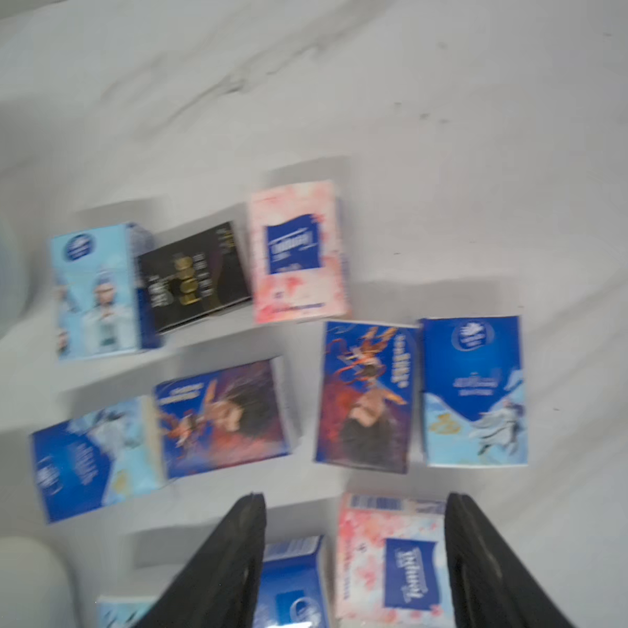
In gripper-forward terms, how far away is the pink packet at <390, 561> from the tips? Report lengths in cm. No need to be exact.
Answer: Close to 5 cm.
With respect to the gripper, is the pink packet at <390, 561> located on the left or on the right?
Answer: Easy: right.
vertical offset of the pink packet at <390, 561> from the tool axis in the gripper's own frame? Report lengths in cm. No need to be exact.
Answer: You'd move 10 cm down.
